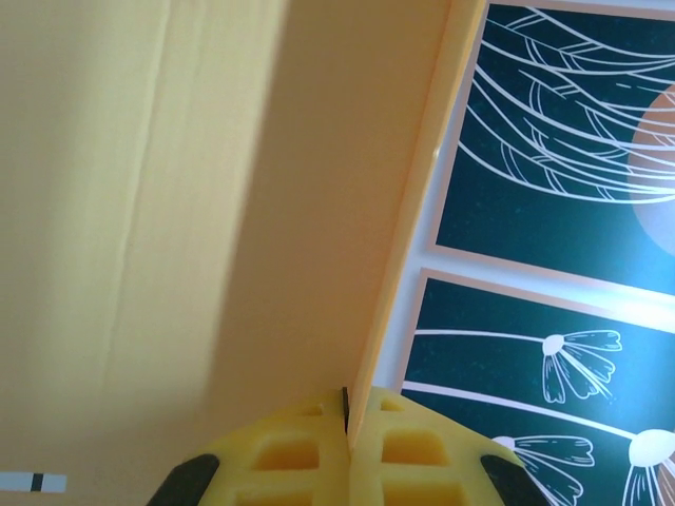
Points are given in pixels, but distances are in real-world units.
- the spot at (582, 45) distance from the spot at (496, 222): 233 millimetres
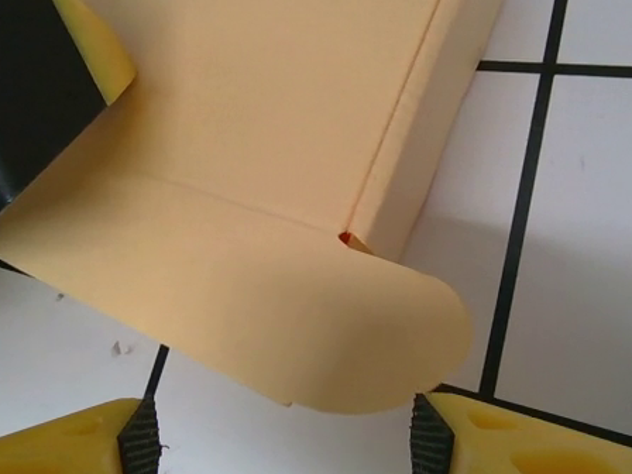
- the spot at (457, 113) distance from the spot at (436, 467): 120 millimetres
